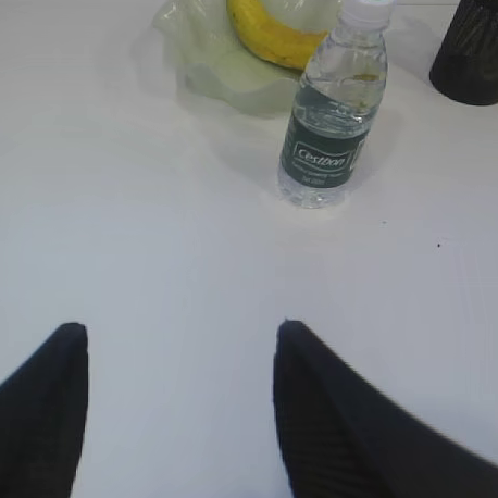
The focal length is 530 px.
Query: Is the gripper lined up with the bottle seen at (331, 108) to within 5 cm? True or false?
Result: False.
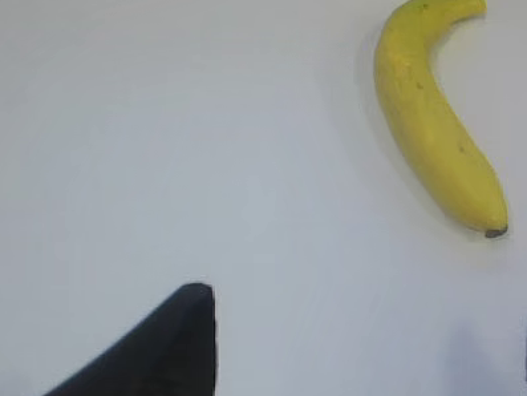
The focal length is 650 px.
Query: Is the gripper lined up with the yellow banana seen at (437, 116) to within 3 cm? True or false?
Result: False.
